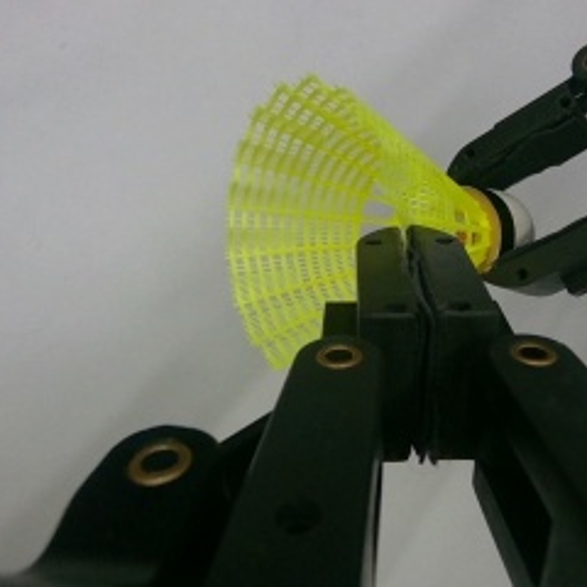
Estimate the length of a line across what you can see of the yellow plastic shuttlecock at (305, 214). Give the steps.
Actual span ≈ 5.6 cm
Endpoints: (227, 254), (424, 155)
Apparent span = √((424 - 227)² + (254 - 155)²) = 220 px
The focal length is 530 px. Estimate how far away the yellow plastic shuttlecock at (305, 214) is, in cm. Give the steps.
Depth = focal length × actual span / apparent span = 530 × 5.6 / 220 = 13.5 cm
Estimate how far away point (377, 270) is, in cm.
10.1
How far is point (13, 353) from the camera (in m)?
0.192
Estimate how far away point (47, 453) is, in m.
0.181
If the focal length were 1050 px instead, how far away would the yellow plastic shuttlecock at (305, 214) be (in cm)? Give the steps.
Depth = focal length × actual span / apparent span = 1050 × 5.6 / 220 = 26.7 cm
